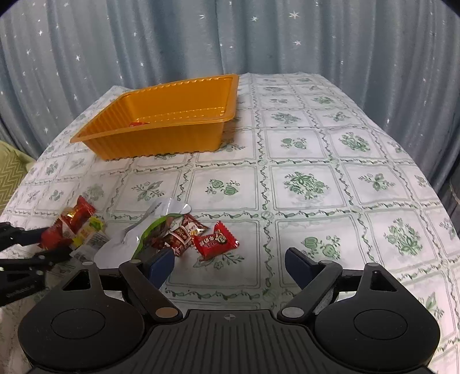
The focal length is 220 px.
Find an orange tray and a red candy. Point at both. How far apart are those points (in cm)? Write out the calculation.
Orange tray: at (161, 141), depth ~ 28.8 cm
Red candy: at (216, 243), depth ~ 18.8 cm
Offset in the image plane ~ 14.8 cm
Depth offset = 28.8 - 18.8 = 10.0 cm
Total distance = sqrt(offset in the image plane**2 + depth offset**2) = sqrt(14.8**2 + 10.0**2) = 17.9 cm
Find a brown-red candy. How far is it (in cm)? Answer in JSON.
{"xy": [181, 236], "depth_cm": 19.9}
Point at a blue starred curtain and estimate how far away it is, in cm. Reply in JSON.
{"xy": [287, 43], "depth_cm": 55.6}
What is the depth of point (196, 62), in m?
0.609
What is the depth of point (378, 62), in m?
0.543
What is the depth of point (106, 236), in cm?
21.6
